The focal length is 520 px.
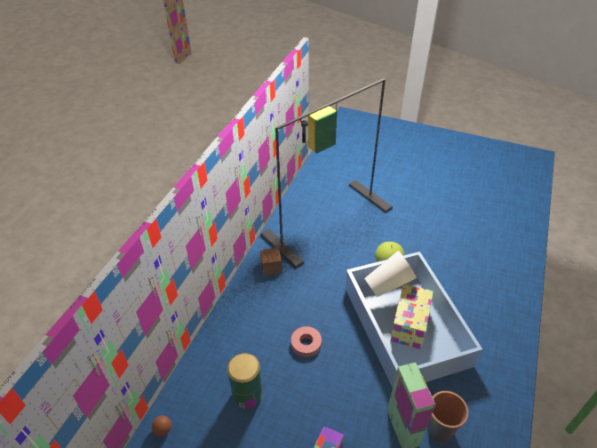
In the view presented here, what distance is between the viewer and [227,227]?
1.590 metres

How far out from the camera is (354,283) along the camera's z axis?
4.135ft

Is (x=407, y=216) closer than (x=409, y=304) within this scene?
No

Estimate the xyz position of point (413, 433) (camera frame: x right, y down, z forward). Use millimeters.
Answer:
(221, 402, 996)

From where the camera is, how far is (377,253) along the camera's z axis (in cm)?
136.0

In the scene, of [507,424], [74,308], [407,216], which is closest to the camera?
[74,308]

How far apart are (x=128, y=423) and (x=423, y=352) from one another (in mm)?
761

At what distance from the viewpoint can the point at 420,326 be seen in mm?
1167

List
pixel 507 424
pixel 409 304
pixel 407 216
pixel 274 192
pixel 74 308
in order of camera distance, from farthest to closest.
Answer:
pixel 274 192 → pixel 407 216 → pixel 409 304 → pixel 507 424 → pixel 74 308

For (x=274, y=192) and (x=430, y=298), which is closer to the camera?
(x=430, y=298)

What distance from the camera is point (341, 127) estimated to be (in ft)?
6.091

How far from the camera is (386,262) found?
48.91 inches

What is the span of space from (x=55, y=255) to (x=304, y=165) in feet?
5.181

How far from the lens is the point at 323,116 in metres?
1.244

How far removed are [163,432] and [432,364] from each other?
57.4cm

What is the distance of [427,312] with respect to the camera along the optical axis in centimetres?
119.4

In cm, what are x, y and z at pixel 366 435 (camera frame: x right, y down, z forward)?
(14.1, 43.7, 107.3)

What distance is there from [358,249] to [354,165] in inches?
14.58

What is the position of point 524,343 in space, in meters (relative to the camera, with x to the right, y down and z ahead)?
(0.535, 0.283, 1.223)

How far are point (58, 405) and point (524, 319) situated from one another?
3.498 ft

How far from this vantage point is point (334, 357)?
47.27 inches

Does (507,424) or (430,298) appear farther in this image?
(430,298)

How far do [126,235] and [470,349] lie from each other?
2.045 m
